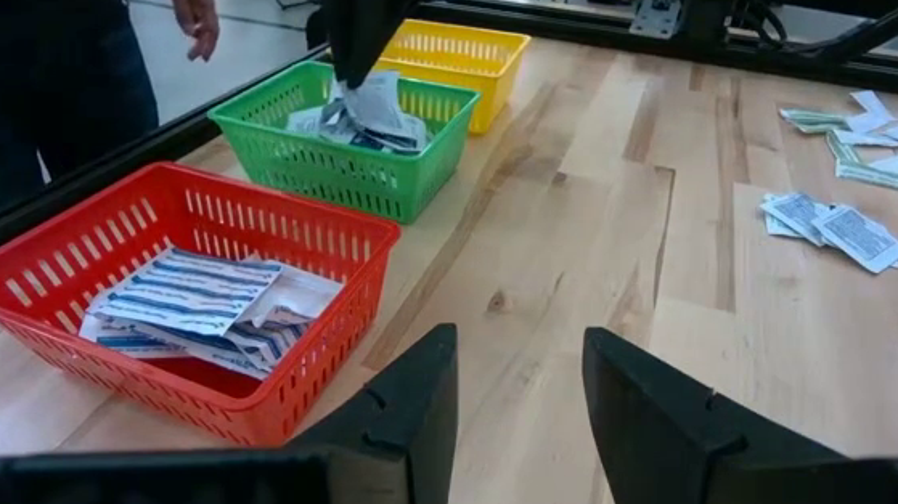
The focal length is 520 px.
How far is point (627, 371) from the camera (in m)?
0.084
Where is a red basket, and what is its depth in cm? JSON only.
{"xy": [201, 212], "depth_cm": 28.6}
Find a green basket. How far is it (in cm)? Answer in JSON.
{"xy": [386, 185], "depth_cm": 32.0}
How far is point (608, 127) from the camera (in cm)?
47.3
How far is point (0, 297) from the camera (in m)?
0.221
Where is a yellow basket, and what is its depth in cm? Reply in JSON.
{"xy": [485, 50], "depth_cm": 50.0}
